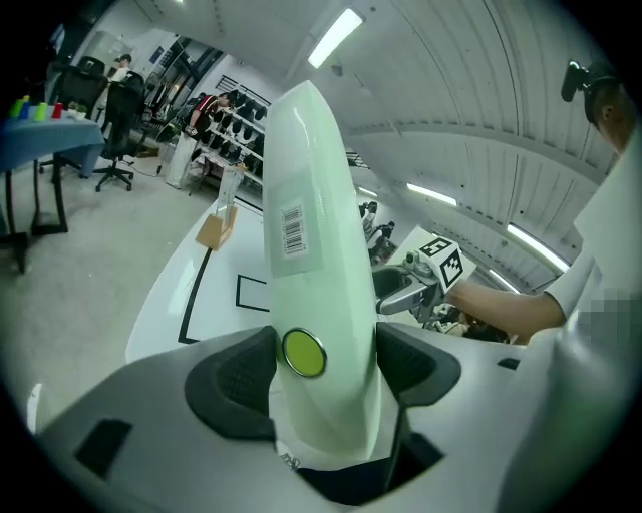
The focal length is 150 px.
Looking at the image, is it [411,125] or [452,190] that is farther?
[452,190]

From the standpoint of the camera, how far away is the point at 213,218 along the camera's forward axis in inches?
8.52

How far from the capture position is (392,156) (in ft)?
10.294

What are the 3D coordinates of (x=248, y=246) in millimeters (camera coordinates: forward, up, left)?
(327, 12, 172)

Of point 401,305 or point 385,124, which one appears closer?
point 401,305

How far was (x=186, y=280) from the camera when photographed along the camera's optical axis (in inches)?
6.26

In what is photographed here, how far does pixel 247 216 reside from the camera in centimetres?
46.3

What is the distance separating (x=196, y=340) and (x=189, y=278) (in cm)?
9.0

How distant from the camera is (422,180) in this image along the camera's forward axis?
10.275 ft

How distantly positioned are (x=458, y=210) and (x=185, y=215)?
196.84 inches

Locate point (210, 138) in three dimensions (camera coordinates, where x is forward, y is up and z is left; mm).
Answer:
(1886, 1973, 1959)

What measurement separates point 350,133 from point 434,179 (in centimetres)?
225.3

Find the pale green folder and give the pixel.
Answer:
(321,150)

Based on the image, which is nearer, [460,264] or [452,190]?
[460,264]

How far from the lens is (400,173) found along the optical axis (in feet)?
11.890

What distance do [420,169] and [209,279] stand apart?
3.972m

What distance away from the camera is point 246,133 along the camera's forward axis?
2.099 m

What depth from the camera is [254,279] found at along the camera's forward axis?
25.5cm
